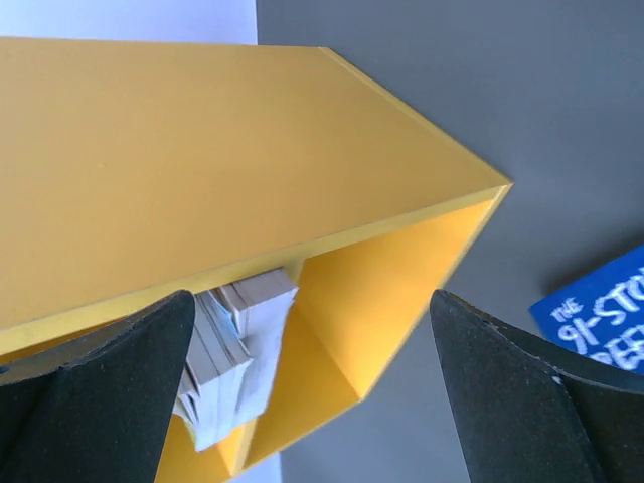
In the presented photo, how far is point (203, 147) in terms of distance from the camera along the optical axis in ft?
0.74

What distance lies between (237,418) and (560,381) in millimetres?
203

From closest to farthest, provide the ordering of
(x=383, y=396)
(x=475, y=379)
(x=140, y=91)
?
(x=475, y=379)
(x=140, y=91)
(x=383, y=396)

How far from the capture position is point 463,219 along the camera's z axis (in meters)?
0.31

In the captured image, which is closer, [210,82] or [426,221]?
[210,82]

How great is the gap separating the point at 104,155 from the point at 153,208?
1.92 inches

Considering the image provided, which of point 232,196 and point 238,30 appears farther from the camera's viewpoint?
point 238,30

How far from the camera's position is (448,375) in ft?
0.43

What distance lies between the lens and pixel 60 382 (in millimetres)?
71

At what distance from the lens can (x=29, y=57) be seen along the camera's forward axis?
9.84 inches

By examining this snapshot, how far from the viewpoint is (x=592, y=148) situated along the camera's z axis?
0.24 meters

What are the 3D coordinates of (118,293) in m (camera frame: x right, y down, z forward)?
(-0.076, 0.018, 0.146)

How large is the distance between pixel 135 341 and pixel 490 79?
11.14 inches

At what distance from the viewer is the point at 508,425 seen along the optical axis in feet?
0.30

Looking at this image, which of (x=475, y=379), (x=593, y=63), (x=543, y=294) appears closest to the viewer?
(x=475, y=379)

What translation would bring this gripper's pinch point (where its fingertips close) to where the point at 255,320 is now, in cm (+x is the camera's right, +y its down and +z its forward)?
(-2.6, 1.4, 2.8)

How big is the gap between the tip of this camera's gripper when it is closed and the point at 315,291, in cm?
38.1

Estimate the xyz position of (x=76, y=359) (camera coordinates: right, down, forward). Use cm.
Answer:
(-5.2, 2.4, 8.2)

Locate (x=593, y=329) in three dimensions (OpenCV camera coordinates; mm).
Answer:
(163, 51, 234)

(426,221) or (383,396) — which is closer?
(426,221)

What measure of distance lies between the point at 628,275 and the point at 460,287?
5.44 inches

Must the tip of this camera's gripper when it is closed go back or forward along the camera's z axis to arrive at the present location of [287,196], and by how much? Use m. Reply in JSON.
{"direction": "forward", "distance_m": 0.059}

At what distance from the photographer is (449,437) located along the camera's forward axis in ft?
1.31

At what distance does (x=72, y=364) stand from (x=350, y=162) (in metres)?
0.20

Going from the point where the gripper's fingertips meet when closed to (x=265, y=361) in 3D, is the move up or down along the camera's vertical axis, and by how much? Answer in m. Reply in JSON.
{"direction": "down", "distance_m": 0.042}

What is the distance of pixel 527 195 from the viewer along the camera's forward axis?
27.6 centimetres

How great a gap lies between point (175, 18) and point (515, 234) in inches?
17.07
